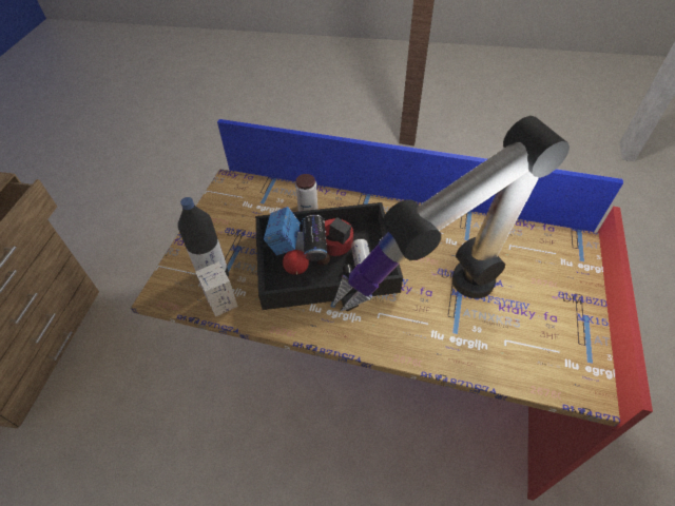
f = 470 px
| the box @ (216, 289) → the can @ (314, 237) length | 31 centimetres |
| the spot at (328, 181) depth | 173 centimetres |
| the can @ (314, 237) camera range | 134 centimetres |
